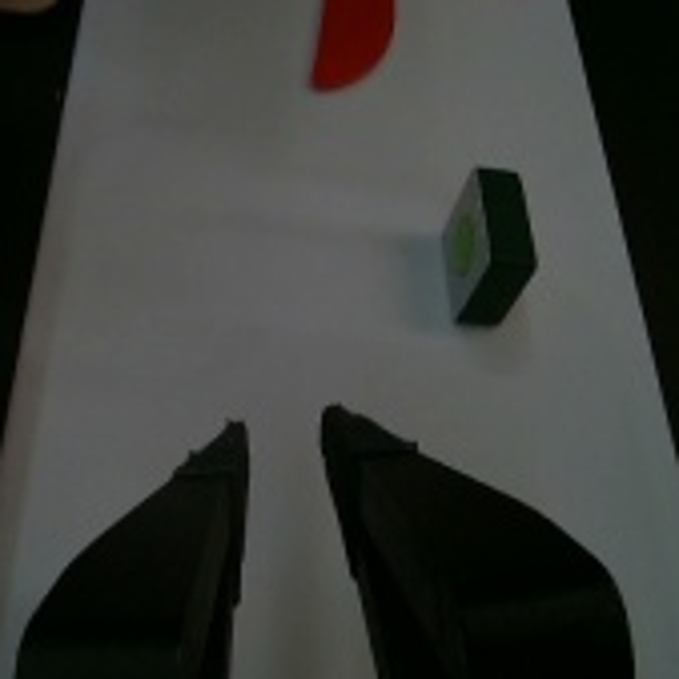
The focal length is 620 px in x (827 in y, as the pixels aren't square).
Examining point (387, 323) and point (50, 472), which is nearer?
point (50, 472)

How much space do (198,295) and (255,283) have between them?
24 mm

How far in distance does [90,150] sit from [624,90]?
0.28 m

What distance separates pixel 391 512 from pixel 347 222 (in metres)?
0.19

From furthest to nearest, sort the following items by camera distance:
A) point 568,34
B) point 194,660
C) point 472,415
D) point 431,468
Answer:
point 568,34, point 472,415, point 431,468, point 194,660

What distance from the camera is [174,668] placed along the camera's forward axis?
0.222 ft

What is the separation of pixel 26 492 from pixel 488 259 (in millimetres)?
180

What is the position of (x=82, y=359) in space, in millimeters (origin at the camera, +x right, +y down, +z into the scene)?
(-98, 6, 228)

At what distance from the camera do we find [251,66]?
30.1cm

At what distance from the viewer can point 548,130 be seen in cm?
32.8

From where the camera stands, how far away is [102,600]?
0.243 feet

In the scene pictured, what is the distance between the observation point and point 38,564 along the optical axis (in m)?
0.20

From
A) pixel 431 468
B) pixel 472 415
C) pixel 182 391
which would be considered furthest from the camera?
pixel 472 415

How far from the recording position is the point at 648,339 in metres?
0.29

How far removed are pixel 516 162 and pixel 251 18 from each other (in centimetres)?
14.4

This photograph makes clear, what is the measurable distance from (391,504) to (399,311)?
174 millimetres

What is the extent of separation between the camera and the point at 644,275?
12.08 inches

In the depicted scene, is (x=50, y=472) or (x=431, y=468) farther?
(x=50, y=472)

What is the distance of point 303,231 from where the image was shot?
10.70 inches

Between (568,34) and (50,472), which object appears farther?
(568,34)

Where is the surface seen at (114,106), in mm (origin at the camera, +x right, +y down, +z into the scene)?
(-103, -80, 274)

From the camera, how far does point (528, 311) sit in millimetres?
283

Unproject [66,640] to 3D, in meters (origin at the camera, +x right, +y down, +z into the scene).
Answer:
(-0.031, 0.026, 0.068)
